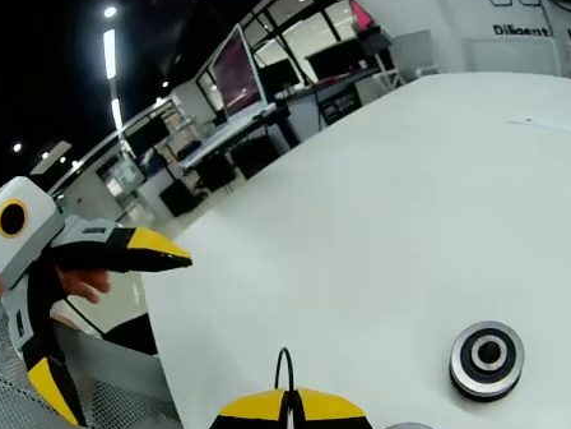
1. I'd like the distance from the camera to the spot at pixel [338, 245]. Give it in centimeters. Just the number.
24.7
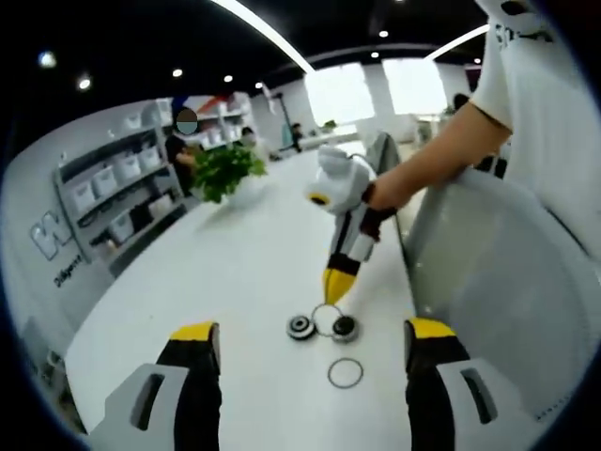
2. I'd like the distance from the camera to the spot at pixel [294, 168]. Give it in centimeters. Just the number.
128.8
